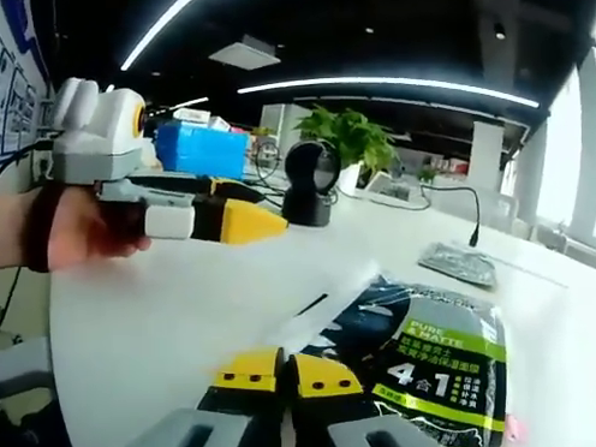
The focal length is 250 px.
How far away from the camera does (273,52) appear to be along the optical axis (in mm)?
3433

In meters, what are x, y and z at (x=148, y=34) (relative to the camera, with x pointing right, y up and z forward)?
(-2.208, 2.808, 2.482)

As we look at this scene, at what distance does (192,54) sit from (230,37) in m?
1.010

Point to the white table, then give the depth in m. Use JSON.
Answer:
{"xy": [164, 316], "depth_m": 0.140}

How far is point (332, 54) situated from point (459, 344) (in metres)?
4.241

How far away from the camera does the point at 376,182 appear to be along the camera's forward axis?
2768 mm

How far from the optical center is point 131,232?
0.147m

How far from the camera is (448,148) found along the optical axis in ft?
15.998

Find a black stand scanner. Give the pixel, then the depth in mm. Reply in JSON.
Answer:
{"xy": [311, 184], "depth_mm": 389}

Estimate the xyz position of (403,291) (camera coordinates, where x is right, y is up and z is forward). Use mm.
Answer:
(88, -56, 195)

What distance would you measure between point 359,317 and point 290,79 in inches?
200.35

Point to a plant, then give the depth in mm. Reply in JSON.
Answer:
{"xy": [350, 136], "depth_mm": 813}

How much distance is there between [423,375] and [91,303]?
21.1cm

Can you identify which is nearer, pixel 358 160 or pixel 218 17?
pixel 358 160

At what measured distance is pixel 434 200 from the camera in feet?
3.579

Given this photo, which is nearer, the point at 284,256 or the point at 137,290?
the point at 137,290

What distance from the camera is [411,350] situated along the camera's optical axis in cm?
12.3

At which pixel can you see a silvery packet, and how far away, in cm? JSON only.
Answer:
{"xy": [458, 262], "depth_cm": 31.7}

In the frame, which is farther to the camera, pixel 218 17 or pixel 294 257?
pixel 218 17

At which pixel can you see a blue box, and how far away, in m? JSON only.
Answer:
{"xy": [200, 150], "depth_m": 0.582}

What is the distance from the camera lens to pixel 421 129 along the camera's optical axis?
4.985m

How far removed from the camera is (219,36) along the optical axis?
9.930 feet
